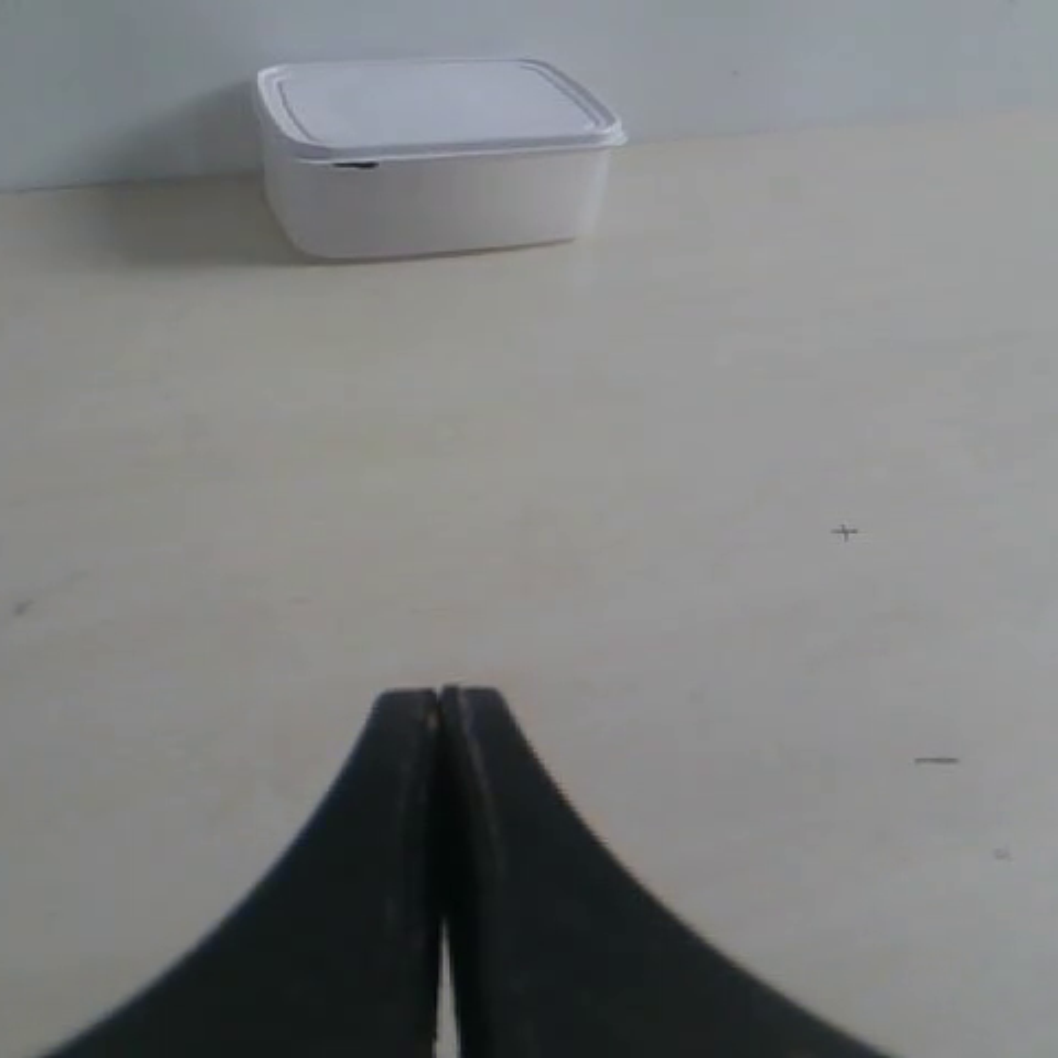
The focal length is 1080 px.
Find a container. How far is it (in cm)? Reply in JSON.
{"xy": [411, 155], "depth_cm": 53.4}
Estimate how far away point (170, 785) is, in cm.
30.8
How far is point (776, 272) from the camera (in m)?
0.579
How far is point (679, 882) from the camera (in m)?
0.293
